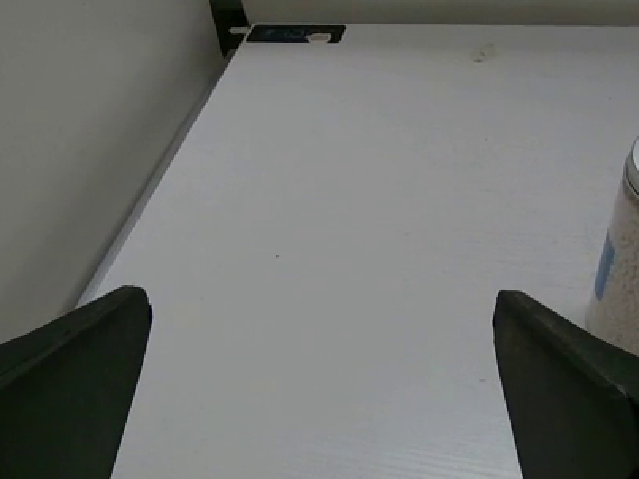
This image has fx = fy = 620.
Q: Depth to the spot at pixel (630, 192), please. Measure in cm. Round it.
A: 30 centimetres
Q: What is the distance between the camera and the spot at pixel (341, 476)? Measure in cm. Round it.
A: 37 centimetres
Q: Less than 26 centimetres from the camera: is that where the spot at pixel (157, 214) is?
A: no
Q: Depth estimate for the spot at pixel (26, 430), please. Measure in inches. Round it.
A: 4 inches
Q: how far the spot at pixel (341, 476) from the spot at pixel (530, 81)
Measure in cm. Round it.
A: 39 centimetres
